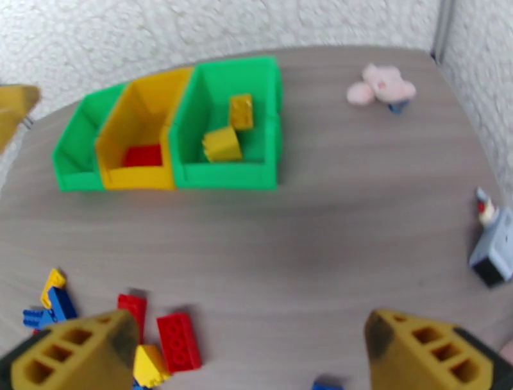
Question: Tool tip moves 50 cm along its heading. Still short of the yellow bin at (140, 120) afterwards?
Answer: Nope

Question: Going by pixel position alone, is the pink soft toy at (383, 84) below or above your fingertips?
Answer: Above

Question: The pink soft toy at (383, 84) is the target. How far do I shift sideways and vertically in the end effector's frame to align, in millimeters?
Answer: right by 183, up by 81

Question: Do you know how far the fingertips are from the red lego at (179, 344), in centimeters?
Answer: 19.6

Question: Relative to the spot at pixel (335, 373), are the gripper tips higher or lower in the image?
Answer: Higher

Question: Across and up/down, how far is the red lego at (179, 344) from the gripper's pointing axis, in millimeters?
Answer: left by 79, down by 159

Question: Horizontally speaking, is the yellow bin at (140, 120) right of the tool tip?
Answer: Nope

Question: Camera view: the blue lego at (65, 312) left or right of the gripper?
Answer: left

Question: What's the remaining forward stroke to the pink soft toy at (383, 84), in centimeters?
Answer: 30.2

